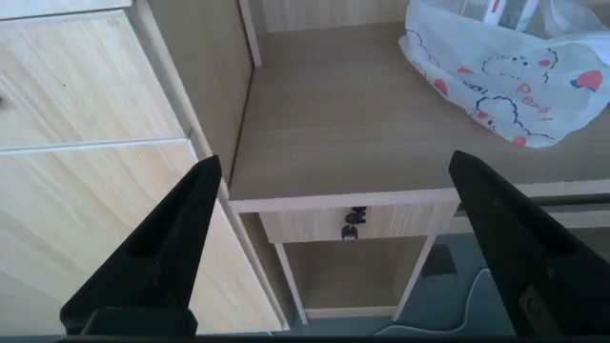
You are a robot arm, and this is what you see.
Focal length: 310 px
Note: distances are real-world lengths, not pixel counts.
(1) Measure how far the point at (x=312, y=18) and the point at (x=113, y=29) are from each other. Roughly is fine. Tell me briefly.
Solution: 50 cm
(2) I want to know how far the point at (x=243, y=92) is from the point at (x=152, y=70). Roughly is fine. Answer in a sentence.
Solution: They're about 26 cm apart.
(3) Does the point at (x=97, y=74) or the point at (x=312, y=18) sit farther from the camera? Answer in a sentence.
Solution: The point at (x=312, y=18) is more distant.
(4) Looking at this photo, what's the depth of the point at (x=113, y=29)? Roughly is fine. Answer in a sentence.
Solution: The point at (x=113, y=29) sits about 24 cm away.
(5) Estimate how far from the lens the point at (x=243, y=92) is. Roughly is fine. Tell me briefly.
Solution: Approximately 51 cm.
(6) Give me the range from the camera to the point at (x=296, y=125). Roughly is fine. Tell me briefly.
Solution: 48 cm from the camera.
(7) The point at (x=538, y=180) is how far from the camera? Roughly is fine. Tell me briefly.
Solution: 39 cm, roughly.
